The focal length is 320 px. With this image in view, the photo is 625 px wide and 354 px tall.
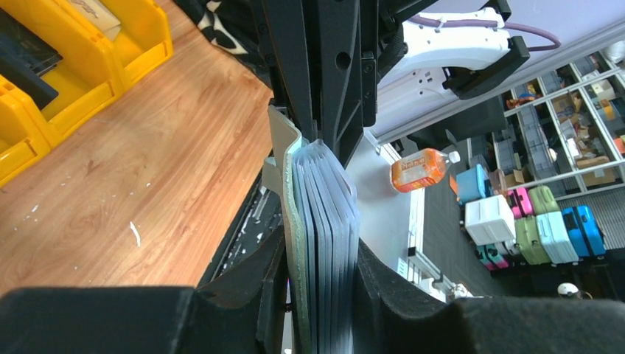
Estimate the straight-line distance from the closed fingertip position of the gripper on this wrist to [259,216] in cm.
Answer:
43.3

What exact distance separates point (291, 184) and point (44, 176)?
1.314ft

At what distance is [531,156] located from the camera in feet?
13.82

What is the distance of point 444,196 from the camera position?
3679mm

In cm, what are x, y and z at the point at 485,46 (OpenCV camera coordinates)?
(20.4, -16.3, 38.5)

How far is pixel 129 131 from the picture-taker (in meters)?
0.44

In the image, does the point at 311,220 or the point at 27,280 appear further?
the point at 27,280

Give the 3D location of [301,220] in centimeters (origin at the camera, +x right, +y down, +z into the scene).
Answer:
(-0.5, 1.2, 9.1)

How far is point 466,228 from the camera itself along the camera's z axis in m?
3.81

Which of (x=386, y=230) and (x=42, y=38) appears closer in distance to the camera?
(x=42, y=38)

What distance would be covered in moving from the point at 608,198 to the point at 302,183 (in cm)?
485.7

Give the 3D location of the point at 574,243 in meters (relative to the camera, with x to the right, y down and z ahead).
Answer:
(2.805, 0.693, 3.439)

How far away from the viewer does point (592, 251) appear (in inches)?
132.57

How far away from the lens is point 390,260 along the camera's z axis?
84.9 cm

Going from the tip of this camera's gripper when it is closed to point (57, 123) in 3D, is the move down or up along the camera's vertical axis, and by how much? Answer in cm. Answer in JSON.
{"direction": "up", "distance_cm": 8.3}

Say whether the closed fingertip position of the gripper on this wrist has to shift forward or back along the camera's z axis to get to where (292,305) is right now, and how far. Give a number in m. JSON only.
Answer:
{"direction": "back", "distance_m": 0.053}

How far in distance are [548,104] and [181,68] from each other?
5111 millimetres

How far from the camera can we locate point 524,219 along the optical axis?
3.76m

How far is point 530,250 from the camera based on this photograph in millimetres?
3687

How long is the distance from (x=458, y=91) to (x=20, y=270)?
58.4cm

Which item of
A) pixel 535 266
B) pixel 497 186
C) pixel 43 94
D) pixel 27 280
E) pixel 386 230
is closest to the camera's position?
pixel 27 280

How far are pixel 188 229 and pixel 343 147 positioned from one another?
35.2 centimetres

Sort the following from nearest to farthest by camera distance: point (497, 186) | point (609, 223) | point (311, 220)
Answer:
point (311, 220) → point (609, 223) → point (497, 186)

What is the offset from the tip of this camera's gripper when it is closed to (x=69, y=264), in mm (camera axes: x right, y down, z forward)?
(-279, 76, 205)

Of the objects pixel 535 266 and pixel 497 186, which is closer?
pixel 535 266

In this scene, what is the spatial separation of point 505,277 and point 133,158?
4.57 m

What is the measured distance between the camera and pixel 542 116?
4392 mm
